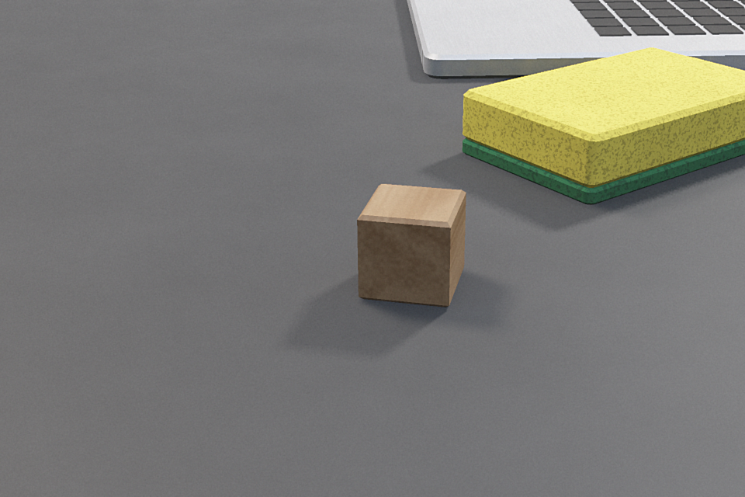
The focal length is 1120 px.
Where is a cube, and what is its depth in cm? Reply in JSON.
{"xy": [411, 245], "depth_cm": 32.0}
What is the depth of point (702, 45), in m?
0.549
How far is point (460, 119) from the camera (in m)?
0.485
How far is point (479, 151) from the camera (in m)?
0.436
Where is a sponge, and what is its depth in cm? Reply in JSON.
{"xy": [609, 123], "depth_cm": 39.8}
